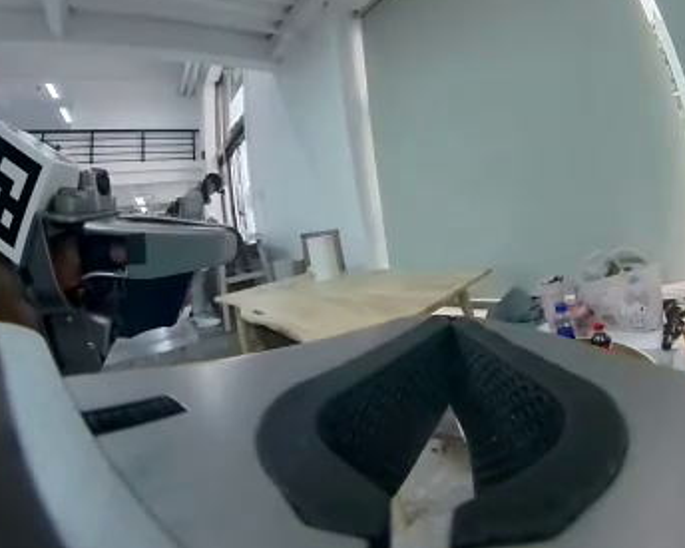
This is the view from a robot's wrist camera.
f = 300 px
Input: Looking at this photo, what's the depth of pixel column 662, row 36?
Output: ~0.425 m
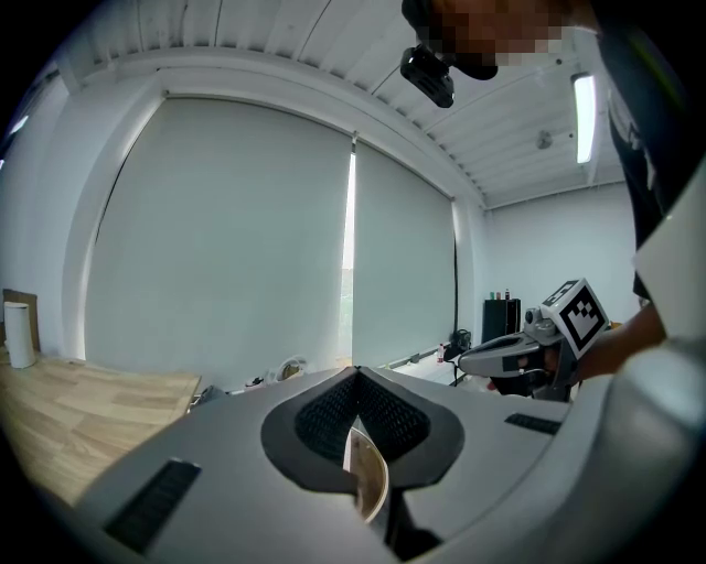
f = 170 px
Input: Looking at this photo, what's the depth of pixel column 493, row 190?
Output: ~2.110 m
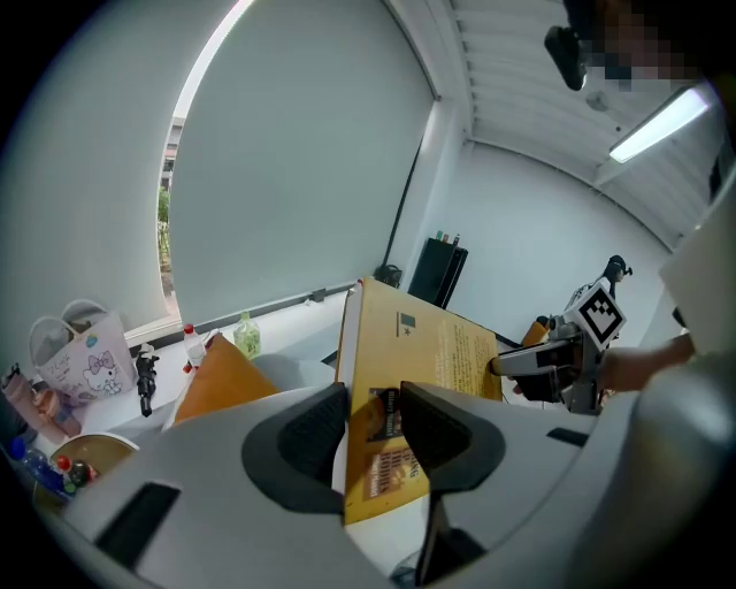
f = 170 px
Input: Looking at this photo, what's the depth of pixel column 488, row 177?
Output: ~1.859 m
